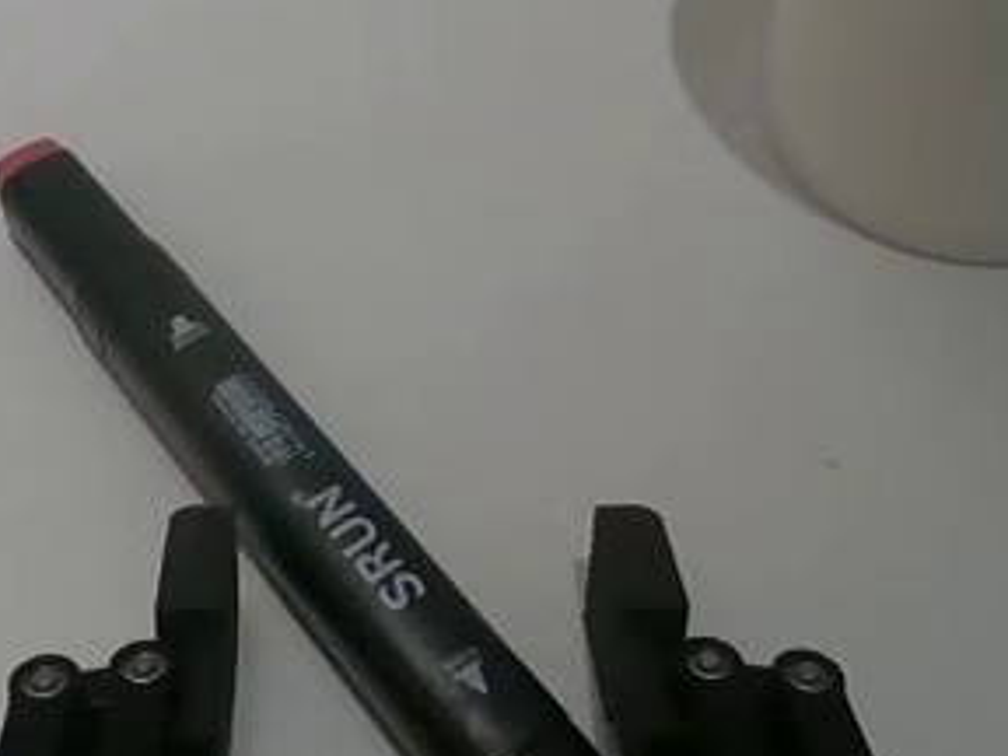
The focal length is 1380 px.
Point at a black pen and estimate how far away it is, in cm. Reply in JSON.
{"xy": [498, 754], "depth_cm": 15.8}
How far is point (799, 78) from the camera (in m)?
0.214
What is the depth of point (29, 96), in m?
0.237
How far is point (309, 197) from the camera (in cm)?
22.3
